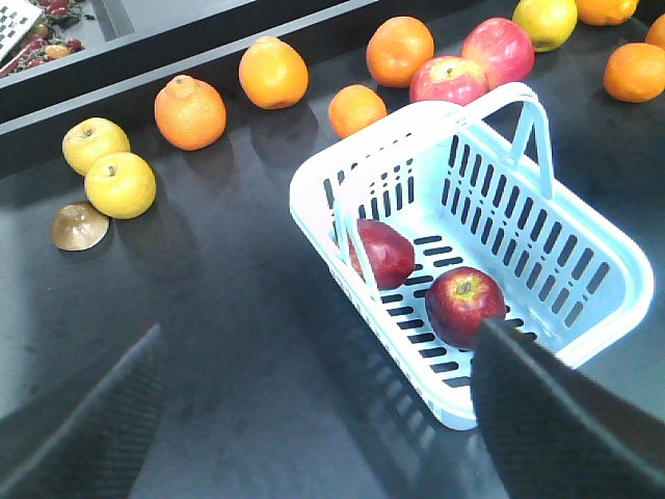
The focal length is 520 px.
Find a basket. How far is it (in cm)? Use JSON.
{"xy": [462, 189], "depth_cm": 53.8}
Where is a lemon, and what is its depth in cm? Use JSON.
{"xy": [548, 21], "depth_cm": 69.1}
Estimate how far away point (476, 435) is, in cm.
46.7
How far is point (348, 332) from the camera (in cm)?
54.1
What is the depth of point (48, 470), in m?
0.071
